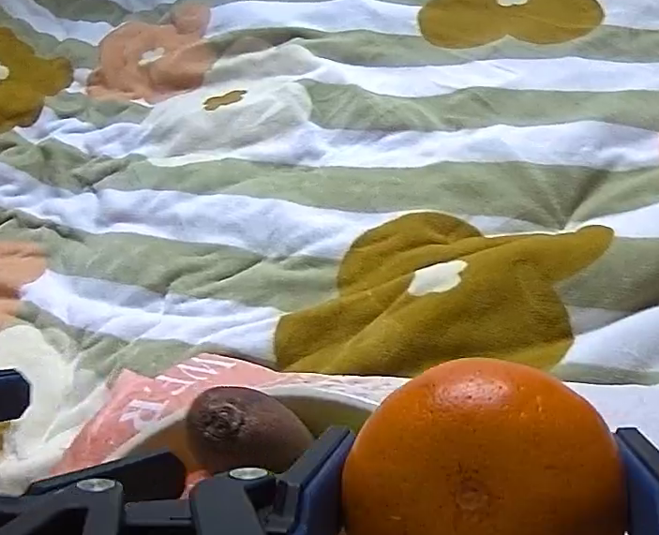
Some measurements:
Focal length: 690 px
<question>Work out how far the spot at pixel (485, 477) is from the camera's viewpoint. Measure in cm. Round it. Just the number.</question>
<answer>11</answer>
<question>Which one is deeper in the image, the spot at pixel (588, 280) or the spot at pixel (466, 88)?</question>
<answer>spot at pixel (466, 88)</answer>
<question>quick q: the kiwi at (245, 431) under 10 centimeters from the cam? Yes or no?</question>
<answer>No</answer>
<question>For the spot at pixel (441, 78) and the spot at pixel (641, 481), how much farther from the camera is the first? Measure in cm. Round it. Just the number.</question>
<answer>76</answer>
<question>For the log: distance between the kiwi at (245, 431) and the spot at pixel (466, 88)? Measure in cm. Round it. Just the number.</question>
<answer>68</answer>
<question>i need the depth for the spot at pixel (343, 34)
Measure in cm. Round it. Just the number.</question>
<answer>98</answer>
